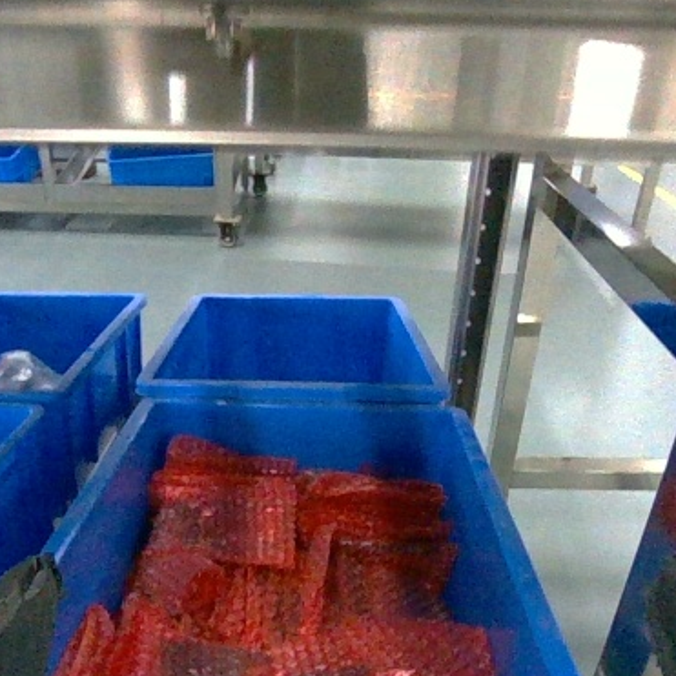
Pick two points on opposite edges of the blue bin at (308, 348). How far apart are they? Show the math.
Actual span ~ 35.0 cm
Edges: (159, 348), (429, 348)
Span in pixels = 429 - 159 = 270 px
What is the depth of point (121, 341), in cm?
107.1
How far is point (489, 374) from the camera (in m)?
1.199
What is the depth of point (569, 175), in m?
0.860
